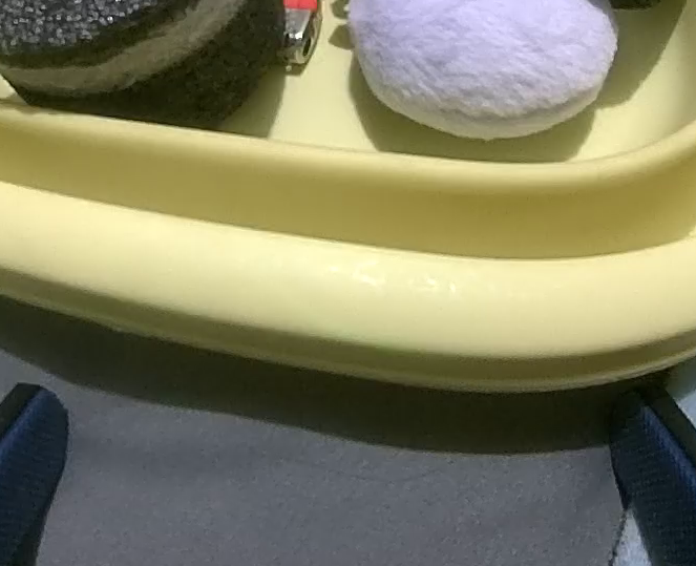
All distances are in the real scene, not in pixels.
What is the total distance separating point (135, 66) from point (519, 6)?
0.073 meters

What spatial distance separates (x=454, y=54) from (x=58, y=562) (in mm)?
115

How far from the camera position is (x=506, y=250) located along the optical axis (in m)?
0.103

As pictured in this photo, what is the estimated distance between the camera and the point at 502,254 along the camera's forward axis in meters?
0.103

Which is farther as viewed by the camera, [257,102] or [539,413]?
[257,102]

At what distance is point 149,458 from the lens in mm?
104

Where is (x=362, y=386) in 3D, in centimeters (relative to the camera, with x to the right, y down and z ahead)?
(0.3, 1.8, 11.1)

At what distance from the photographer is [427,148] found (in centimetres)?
13.1

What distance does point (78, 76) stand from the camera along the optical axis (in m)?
0.097

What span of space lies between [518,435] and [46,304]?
0.080m

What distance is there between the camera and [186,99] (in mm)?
115

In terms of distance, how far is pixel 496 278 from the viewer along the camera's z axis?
0.261ft

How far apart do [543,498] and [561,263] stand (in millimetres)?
46

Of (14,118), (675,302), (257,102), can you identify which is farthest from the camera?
(257,102)

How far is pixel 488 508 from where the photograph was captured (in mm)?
102

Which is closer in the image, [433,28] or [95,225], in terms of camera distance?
[95,225]

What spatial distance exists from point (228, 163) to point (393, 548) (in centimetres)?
6.7

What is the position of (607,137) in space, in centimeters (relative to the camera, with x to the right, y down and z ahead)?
(6.0, -3.2, 13.6)

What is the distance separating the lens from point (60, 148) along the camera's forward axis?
0.333ft

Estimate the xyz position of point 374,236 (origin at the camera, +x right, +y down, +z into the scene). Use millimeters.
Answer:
(4, -7, 103)

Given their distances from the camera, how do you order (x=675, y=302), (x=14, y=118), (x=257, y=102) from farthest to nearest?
1. (x=257, y=102)
2. (x=14, y=118)
3. (x=675, y=302)

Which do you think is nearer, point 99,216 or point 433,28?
point 99,216

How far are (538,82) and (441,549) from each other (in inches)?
3.35
